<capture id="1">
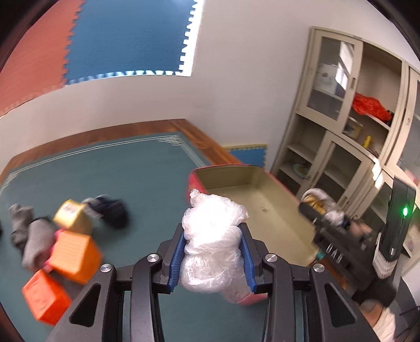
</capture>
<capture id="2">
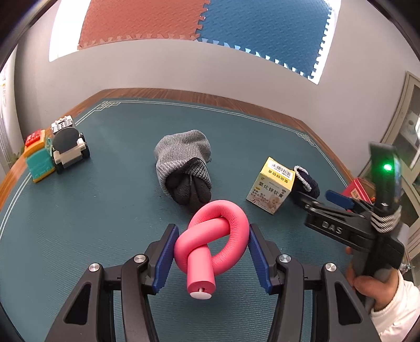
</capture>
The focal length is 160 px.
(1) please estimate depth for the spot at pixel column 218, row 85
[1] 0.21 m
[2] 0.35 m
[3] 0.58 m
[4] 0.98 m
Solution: [3]
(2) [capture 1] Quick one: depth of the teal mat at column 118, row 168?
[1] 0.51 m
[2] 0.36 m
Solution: [2]
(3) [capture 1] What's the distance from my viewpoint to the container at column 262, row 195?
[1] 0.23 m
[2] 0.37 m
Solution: [2]
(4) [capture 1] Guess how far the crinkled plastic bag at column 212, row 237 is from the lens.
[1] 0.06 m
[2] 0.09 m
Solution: [2]
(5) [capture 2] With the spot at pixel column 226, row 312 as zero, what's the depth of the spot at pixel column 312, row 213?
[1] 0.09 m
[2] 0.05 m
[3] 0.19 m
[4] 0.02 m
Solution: [4]
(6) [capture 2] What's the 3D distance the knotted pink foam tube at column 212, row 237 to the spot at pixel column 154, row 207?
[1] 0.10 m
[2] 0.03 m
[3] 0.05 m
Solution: [1]
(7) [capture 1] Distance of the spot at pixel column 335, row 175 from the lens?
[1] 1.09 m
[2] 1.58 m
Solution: [1]
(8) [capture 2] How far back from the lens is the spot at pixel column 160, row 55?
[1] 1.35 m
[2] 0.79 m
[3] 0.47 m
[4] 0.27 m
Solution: [3]
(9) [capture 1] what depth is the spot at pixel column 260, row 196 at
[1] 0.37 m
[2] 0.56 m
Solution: [1]
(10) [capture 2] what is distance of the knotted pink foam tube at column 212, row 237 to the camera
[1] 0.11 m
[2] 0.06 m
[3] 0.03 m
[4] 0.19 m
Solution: [1]
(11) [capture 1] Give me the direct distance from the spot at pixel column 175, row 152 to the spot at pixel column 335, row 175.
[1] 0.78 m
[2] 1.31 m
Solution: [2]
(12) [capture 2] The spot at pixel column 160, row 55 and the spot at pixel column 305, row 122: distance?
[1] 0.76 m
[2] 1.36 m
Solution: [1]
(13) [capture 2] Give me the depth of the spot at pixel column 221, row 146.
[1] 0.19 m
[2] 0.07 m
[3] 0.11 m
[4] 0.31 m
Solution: [4]
